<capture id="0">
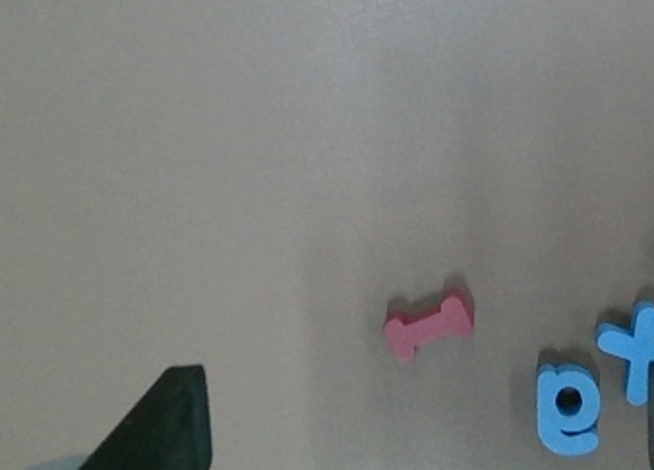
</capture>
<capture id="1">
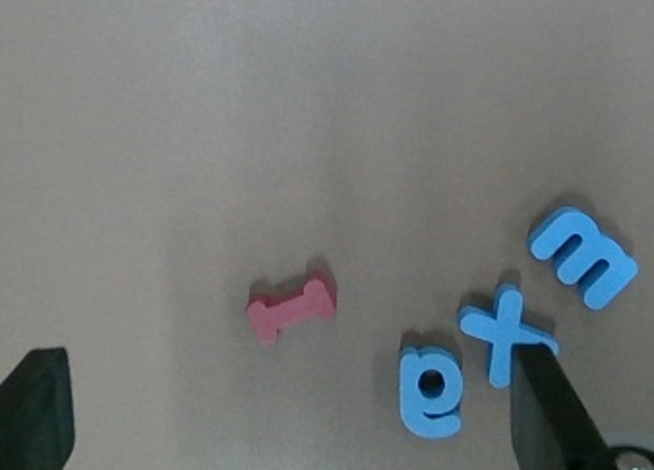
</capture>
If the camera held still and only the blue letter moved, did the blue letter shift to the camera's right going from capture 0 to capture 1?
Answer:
no
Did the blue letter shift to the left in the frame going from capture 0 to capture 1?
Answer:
yes
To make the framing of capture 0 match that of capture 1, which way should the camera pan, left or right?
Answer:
right
